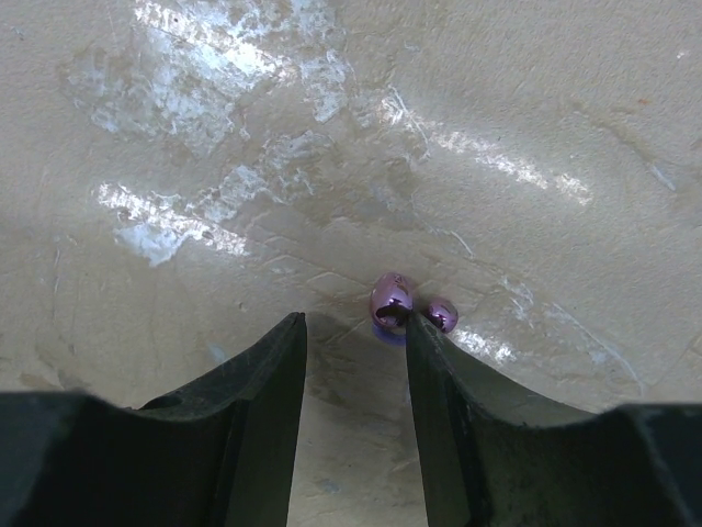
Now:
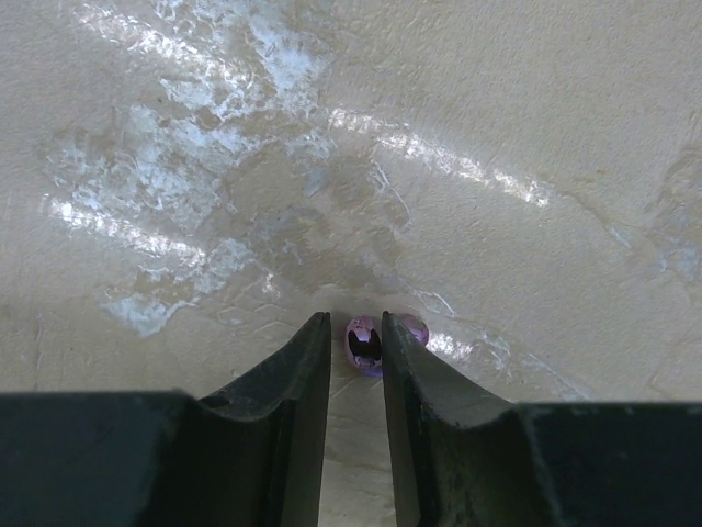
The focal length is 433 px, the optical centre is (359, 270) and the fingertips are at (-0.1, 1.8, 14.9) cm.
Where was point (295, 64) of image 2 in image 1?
out of view
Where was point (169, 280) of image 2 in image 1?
[181, 207]
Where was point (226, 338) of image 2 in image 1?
[235, 270]
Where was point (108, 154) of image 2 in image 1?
[125, 75]
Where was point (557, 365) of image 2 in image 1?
[585, 318]
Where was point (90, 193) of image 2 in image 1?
[107, 116]
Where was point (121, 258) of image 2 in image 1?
[135, 183]
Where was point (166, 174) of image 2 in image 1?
[180, 97]
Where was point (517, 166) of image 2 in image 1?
[547, 93]
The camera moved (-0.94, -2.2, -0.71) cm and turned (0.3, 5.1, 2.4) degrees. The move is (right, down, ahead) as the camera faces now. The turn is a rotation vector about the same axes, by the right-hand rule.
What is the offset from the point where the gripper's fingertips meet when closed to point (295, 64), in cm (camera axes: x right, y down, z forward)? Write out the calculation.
Same point in image 1: out of view, so can't triangulate
Depth ≈ 13.9 cm
Right of the camera = (x - centre x) × depth / focal length = (295 - 359) × 13.9 / 433 = -2.1 cm
Down from the camera = (y - centre y) × depth / focal length = (64 - 270) × 13.9 / 433 = -6.6 cm
Offset = (right, down, depth) - fingertips = (-2.1, -6.6, 13.9) - (-0.1, 1.8, 14.9) = (-2.0, -8.4, -1.0) cm
Between the fingers? no
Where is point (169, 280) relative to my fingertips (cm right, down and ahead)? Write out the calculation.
Same point in image 1: (181, 207)
Lens distortion: small
With the camera's turn undone = (181, 207) rotated by (-0.3, -5.1, -2.4) degrees = (132, 215)
Shift in y = 215 - 280 = -65 px
Pixels from centre = 215 - 270 = -55 px
Depth = (focal length × move down - pixels from centre × move ahead) / shift = (433 × (-2.2) - (-55) × (-0.71)) / (-65) = (-952.6 - 39.05) / (-65) = -991.65 / (-65) = 15.3 cm
Right of the camera = (x - centre x) × depth / focal length = (169 - 359) × 15.3 / 433 = -6.7 cm
Down from the camera = (y - centre y) × depth / focal length = (280 - 270) × 15.3 / 433 = 0.4 cm
Offset = (right, down, depth) - fingertips = (-6.7, 0.4, 15.3) - (-0.1, 1.8, 14.9) = (-6.6, -1.4, 0.4) cm
Between the fingers? no
